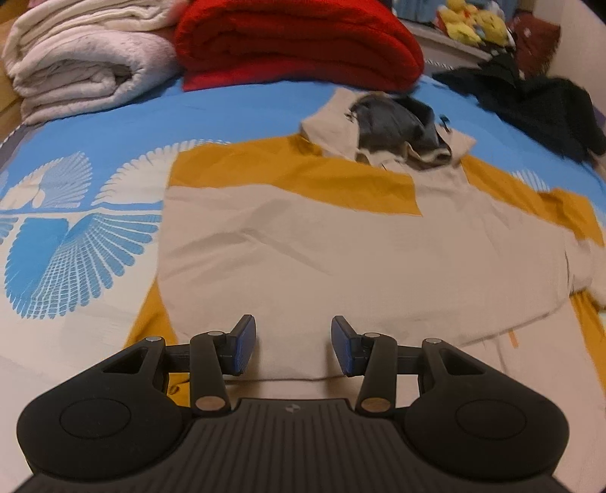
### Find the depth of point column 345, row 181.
0.306 m

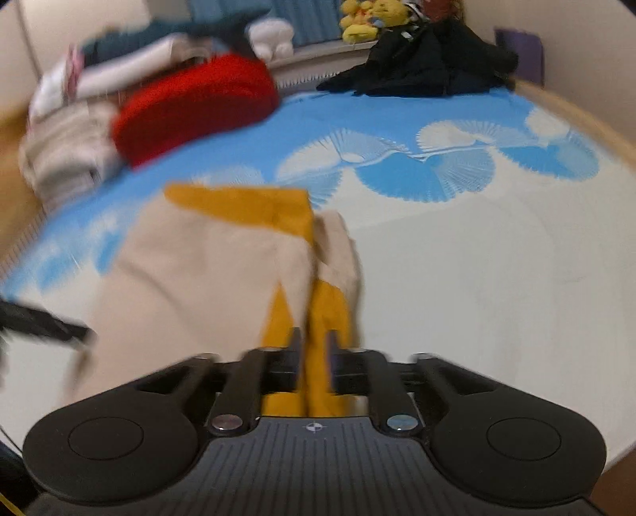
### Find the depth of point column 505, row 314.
0.274 m

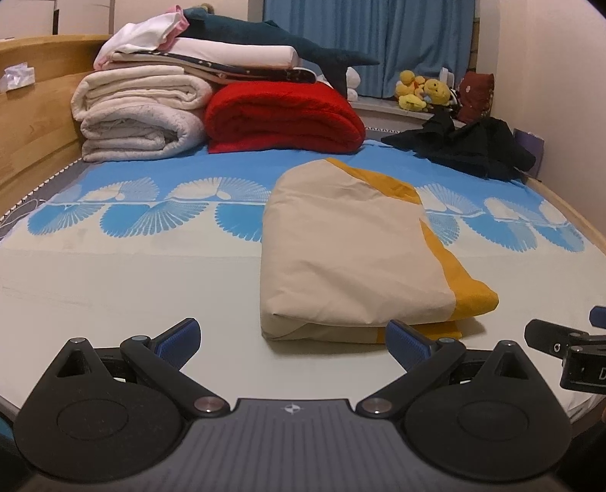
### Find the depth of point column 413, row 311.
0.322 m

